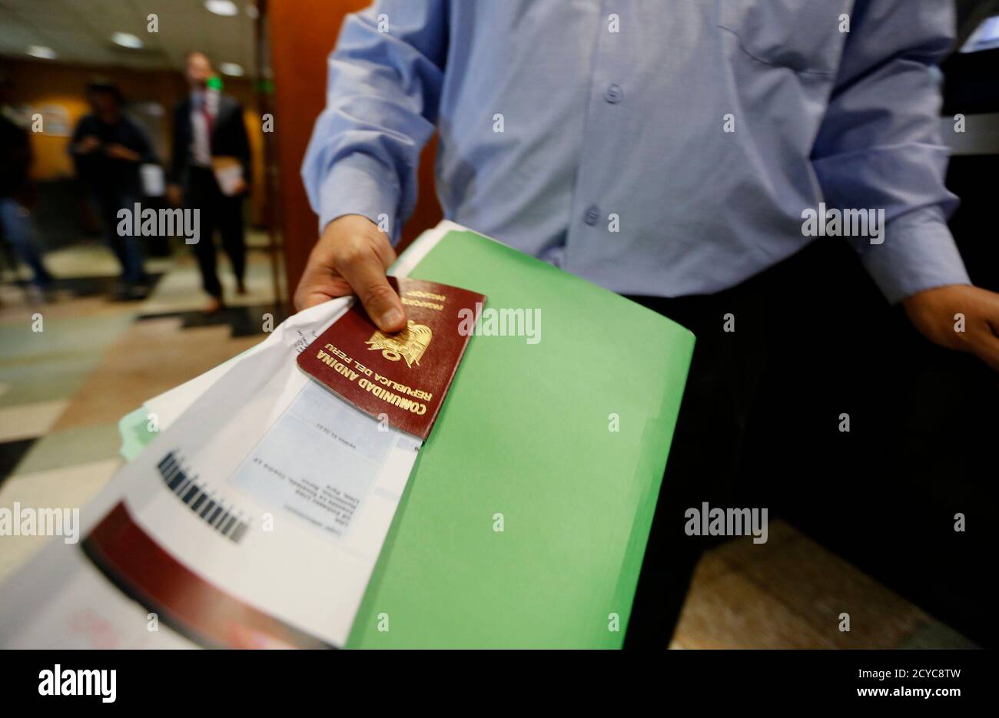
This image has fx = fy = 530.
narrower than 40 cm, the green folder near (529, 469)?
Yes.
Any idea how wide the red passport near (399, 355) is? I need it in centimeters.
About 8 cm.
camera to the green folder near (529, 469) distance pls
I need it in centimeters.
Approximately 31 cm.
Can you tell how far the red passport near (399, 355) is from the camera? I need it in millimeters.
Looks like 322 mm.
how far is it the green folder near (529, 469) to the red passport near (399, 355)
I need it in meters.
I get 0.10 m.
